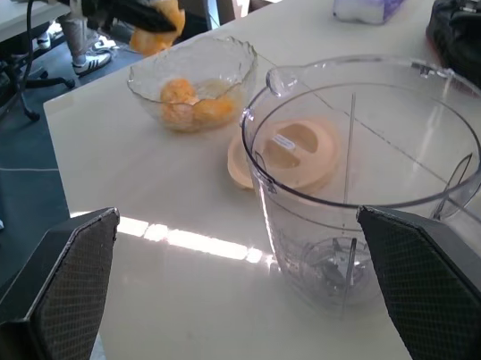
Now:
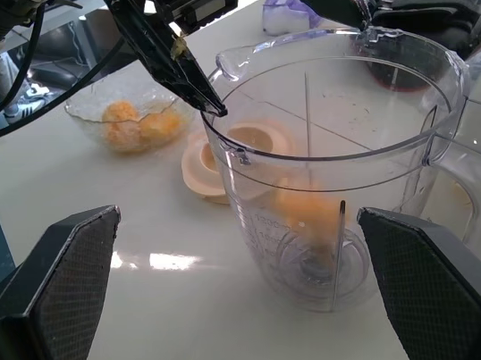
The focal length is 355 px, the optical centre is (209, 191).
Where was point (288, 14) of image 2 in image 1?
[362, 1]
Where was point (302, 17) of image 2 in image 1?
[377, 5]
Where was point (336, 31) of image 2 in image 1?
[387, 61]
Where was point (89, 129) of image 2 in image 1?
[147, 105]
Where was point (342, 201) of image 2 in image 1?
[354, 238]
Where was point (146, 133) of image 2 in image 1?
[199, 116]
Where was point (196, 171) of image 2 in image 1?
[240, 161]
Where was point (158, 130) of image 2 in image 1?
[211, 114]
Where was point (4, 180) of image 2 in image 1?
[67, 141]
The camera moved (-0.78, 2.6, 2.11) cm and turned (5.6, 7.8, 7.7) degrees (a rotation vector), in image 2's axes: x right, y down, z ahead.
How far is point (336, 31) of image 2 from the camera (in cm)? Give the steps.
Same point in image 1: (387, 61)
Lens distortion: small
Corrected for the turn = (387, 61) rotated by (-5.6, -7.8, -7.7) degrees = (311, 87)
Parallax in y = 87 - 31 = 56 px
Pixels from centre = 87 - 191 = -104 px
Depth = (focal length · move down - pixels from centre · move ahead) / parallax = (355 · 2.6 - (-104) · 2.11) / 56 = (923 - (-219.44)) / 56 = 1142.44 / 56 = 20.4 cm
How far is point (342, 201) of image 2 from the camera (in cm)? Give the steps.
Same point in image 1: (354, 238)
Lens distortion: small
Corrected for the turn = (354, 238) rotated by (-5.6, -7.8, -7.7) degrees = (309, 255)
Parallax in y = 255 - 201 = 54 px
Pixels from centre = 255 - 191 = 64 px
Depth = (focal length · move down - pixels from centre · move ahead) / parallax = (355 · 2.6 - 64 · 2.11) / 54 = (923 - 135.04) / 54 = 787.96 / 54 = 14.6 cm
